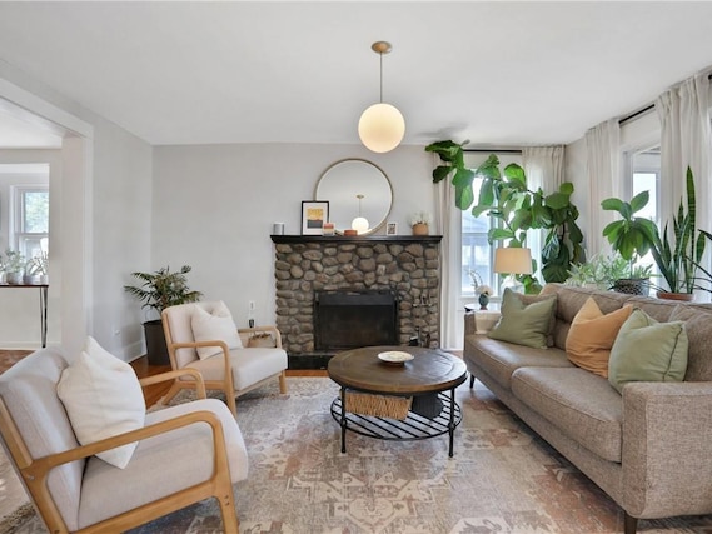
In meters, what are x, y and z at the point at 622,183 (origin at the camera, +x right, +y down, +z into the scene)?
(2.91, -0.91, 3.99)

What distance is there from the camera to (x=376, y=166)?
15.4ft

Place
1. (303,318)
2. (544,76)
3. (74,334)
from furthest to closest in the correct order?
(303,318)
(74,334)
(544,76)

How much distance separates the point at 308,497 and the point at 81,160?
12.1 ft

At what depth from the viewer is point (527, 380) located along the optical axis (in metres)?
2.19

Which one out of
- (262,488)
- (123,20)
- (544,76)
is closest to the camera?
(262,488)

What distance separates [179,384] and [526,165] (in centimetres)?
461

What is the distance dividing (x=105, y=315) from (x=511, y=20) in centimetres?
445

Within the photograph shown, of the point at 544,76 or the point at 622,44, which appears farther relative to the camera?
the point at 544,76

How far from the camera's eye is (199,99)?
3.44 metres

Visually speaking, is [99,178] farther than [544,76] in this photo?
Yes

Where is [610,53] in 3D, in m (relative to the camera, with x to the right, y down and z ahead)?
(1.82, -1.53, 2.62)

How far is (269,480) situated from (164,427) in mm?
839

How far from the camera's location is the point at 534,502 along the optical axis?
177cm

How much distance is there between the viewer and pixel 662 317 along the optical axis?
6.91 feet

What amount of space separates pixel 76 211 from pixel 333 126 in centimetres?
269

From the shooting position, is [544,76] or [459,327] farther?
[459,327]

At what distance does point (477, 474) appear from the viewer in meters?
2.00

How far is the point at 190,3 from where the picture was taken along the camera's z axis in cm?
212

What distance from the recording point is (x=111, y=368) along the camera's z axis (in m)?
1.55

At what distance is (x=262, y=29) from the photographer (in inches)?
93.1

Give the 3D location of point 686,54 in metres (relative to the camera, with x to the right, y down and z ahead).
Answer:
(2.39, -1.54, 2.64)

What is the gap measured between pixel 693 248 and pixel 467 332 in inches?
74.2
